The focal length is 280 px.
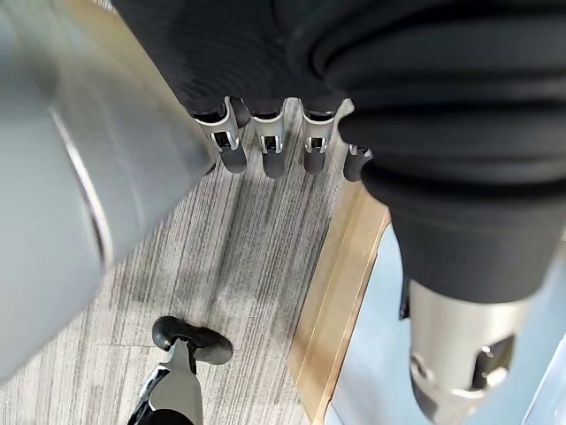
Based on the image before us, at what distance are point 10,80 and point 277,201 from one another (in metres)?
0.518

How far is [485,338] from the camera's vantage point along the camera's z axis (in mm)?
63

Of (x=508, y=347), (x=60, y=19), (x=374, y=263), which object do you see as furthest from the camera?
(x=374, y=263)

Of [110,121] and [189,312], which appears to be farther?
[189,312]

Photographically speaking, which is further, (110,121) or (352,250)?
(352,250)

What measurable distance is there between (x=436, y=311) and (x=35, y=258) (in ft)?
0.470

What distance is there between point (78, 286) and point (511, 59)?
0.578 feet

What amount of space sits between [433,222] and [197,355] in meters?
0.631

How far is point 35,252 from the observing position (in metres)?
0.109

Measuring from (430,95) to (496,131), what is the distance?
0.041 ft

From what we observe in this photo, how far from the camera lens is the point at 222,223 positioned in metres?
0.591

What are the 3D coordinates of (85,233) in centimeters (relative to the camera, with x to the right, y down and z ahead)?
(-9.7, 0.2, 13.2)

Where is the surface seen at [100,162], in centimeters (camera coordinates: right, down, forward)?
(-9.4, -3.3, 13.8)

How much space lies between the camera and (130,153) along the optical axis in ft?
0.516

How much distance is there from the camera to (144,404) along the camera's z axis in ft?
1.182

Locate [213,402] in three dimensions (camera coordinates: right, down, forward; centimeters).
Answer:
(-17.9, 41.0, 65.5)

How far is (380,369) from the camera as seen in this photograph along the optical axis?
41.4cm

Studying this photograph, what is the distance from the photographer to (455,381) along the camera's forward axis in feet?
0.233

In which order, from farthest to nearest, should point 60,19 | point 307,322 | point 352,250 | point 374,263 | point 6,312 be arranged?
point 307,322 > point 352,250 > point 374,263 > point 60,19 > point 6,312

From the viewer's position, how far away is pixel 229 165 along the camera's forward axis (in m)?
0.169

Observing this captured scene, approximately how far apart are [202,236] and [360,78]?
1.859 ft

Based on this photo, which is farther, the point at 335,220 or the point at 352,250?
the point at 335,220

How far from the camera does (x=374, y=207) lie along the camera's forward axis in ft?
1.705
